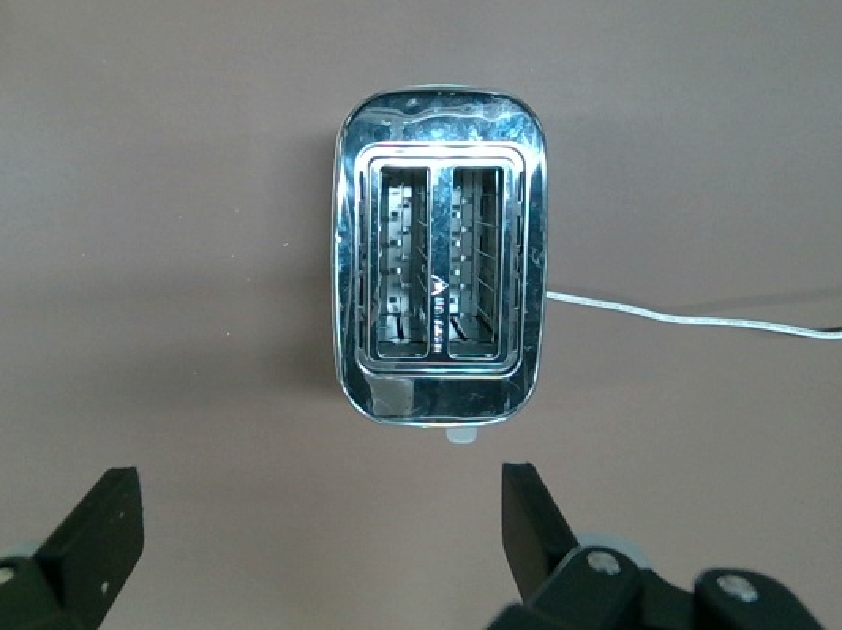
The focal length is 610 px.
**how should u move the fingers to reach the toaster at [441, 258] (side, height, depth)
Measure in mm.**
Should be 70 millimeters right, 24 millimeters up and 279 millimeters forward.

